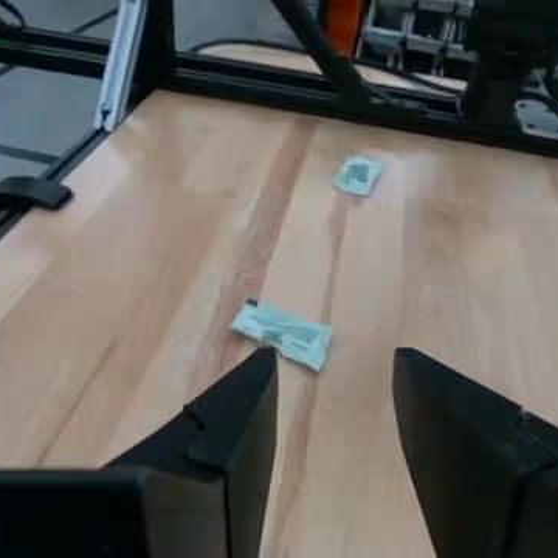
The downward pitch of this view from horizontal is 42°.
